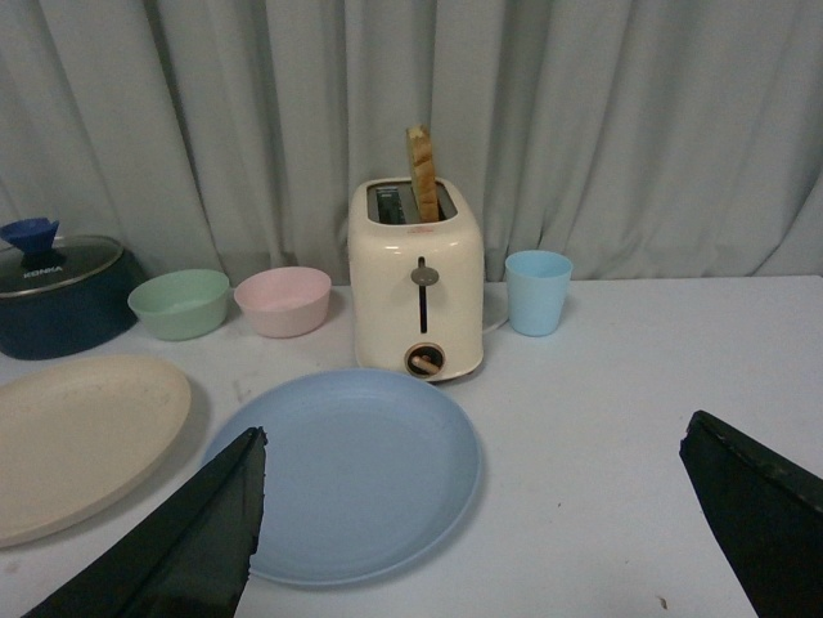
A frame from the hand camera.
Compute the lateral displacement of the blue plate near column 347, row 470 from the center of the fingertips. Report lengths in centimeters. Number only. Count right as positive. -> -6.3
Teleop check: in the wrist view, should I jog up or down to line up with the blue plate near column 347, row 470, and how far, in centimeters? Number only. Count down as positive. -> 25.8
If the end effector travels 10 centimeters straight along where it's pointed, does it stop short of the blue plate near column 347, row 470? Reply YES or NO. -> YES
